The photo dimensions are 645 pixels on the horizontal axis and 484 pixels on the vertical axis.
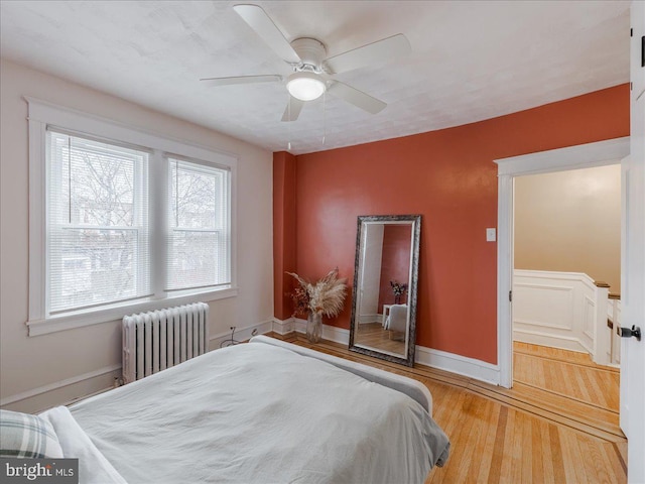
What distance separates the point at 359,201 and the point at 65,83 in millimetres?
2960

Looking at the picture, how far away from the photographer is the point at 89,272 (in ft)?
8.05

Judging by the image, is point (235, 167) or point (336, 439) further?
point (235, 167)

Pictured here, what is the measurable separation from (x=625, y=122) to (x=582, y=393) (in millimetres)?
2270

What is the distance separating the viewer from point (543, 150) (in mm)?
2572

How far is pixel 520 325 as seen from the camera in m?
3.95

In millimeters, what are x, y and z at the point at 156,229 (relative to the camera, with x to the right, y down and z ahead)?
(-1624, -123, 2893)

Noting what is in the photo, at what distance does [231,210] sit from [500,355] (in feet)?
10.6

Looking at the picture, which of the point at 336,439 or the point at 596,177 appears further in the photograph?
the point at 596,177

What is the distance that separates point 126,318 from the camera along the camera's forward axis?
2557 millimetres

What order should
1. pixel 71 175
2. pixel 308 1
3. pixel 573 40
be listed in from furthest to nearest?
1. pixel 71 175
2. pixel 573 40
3. pixel 308 1

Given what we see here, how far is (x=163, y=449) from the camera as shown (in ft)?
3.59

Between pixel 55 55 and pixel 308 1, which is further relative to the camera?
pixel 55 55

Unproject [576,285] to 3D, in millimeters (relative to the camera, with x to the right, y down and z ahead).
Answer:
(3142, 541, 3646)

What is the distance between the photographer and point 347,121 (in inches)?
118

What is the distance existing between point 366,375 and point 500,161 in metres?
2.33

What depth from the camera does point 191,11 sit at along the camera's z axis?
1555 millimetres

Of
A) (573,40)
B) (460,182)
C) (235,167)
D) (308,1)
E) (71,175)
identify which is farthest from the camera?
(235,167)

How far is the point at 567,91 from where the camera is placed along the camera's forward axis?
2.33 m

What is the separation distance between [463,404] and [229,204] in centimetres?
313

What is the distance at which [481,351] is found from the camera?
291cm

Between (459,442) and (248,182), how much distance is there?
337cm

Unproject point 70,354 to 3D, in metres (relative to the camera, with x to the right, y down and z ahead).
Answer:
(-2.00, 0.89, 2.34)
